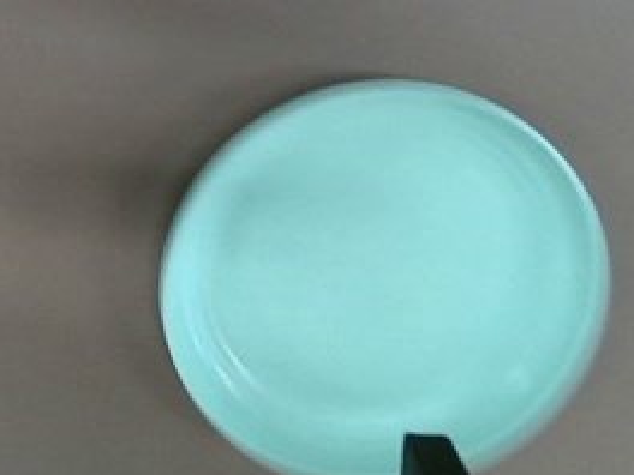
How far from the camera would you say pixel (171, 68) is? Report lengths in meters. about 0.399 m
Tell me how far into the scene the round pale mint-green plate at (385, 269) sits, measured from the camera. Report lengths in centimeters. about 44.4 cm
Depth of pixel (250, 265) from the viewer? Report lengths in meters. about 0.432 m
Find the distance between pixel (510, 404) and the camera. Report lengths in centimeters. about 46.8 cm
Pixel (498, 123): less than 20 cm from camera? no
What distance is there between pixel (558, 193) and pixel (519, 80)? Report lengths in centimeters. about 5.2 cm
